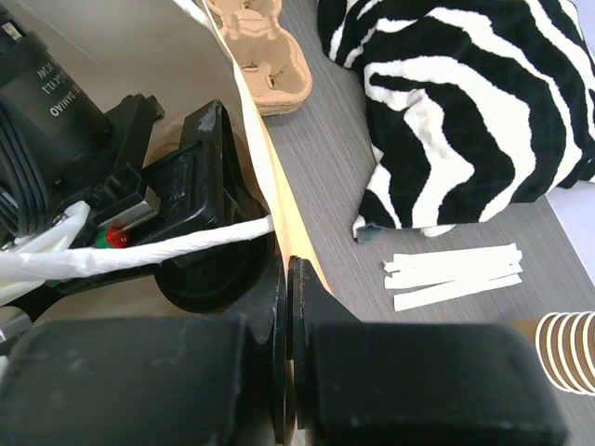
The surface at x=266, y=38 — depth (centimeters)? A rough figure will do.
Looks like 43 cm.
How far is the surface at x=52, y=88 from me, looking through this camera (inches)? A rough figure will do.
Roughly 5 in.
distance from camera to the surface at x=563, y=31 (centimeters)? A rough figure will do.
The camera is 46 cm from the surface at x=563, y=31.
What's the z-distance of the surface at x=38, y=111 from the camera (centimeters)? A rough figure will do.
Its depth is about 12 cm.
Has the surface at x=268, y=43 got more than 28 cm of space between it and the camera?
yes
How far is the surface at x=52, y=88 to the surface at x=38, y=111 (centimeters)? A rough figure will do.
1 cm or so.
